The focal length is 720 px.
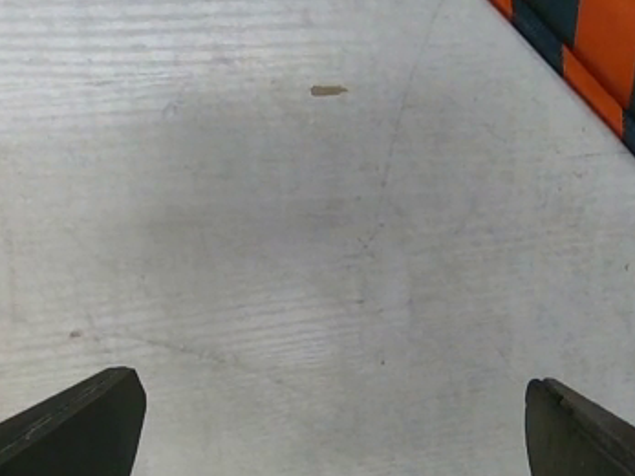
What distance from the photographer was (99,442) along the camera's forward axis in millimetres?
127

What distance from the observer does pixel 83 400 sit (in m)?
0.123

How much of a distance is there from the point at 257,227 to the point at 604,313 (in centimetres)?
14.5

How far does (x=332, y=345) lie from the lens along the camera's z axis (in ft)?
0.894

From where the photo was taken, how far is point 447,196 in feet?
0.882

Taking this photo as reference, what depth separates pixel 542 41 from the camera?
0.262 metres

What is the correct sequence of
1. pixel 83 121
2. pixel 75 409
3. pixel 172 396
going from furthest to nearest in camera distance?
pixel 172 396
pixel 83 121
pixel 75 409

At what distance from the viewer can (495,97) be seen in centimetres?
26.5

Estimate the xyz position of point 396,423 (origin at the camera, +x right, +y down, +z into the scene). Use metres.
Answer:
(0.032, 0.074, 0.282)

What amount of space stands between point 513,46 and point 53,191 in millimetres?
168

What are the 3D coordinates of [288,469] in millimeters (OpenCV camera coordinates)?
(-12, 92, 279)

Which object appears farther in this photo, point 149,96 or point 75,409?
point 149,96

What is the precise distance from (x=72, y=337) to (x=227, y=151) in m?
0.086

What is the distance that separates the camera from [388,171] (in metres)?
0.264

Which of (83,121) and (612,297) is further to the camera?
(612,297)

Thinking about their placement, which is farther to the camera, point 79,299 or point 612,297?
point 612,297

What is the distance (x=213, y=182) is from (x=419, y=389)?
11.3 cm

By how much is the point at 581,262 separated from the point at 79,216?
0.189m

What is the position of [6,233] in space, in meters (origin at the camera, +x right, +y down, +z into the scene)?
(-0.105, -0.001, 0.249)

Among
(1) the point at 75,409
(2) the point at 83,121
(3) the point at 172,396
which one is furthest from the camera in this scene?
(3) the point at 172,396

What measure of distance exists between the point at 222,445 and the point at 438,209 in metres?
0.122

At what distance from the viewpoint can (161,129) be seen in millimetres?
251

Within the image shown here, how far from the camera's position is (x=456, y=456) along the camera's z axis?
28.8 cm
